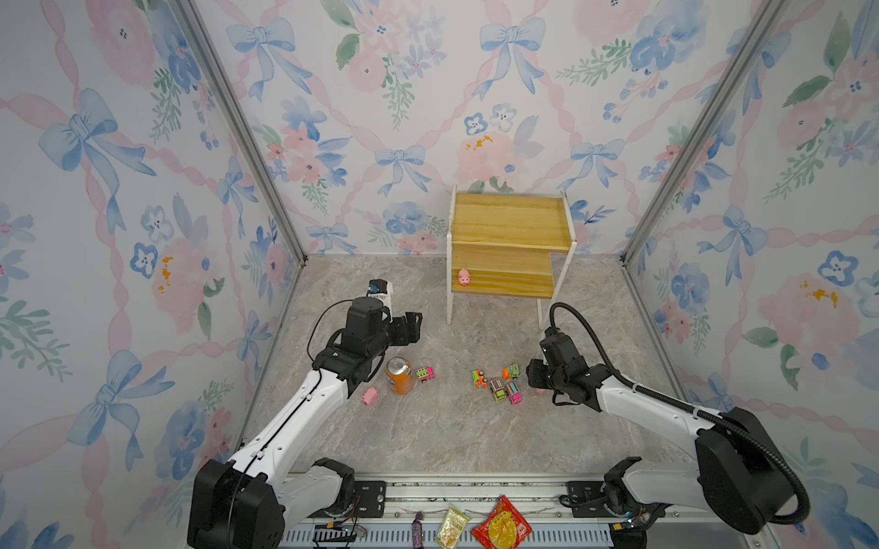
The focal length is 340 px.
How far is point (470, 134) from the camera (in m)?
0.933
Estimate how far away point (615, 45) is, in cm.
77.6
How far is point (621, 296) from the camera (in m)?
1.126
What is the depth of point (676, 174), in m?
0.981
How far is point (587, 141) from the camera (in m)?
0.950
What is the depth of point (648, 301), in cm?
117.0
